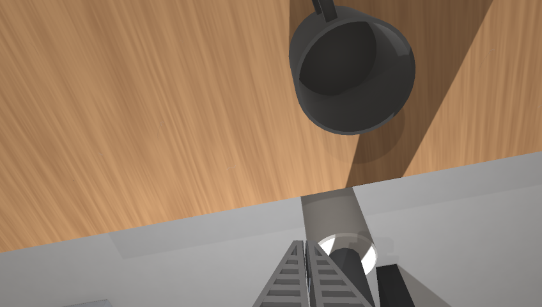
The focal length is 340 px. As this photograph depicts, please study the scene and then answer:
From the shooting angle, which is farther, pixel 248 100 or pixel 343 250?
pixel 343 250

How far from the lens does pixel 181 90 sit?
365 mm

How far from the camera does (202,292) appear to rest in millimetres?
1372

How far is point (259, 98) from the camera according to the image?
37.0cm

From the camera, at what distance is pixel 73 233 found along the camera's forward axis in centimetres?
45.6

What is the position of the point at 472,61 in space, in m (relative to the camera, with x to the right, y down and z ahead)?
(0.207, -0.094, 0.352)

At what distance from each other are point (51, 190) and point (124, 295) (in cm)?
113.6

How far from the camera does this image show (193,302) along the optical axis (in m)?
1.400

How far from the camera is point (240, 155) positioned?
0.402 meters

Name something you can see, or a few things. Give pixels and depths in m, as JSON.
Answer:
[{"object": "mug", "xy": [349, 69], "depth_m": 0.351}]

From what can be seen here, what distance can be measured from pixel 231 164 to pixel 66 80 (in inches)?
7.71

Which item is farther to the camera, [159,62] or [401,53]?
[159,62]

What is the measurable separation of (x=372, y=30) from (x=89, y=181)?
0.366m

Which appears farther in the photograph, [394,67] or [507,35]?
[507,35]

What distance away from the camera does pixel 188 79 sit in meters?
0.360

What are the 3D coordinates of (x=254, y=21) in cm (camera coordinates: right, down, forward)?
(-1.6, -12.9, 33.3)

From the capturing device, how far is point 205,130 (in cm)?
38.7

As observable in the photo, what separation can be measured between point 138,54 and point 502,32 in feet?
1.194
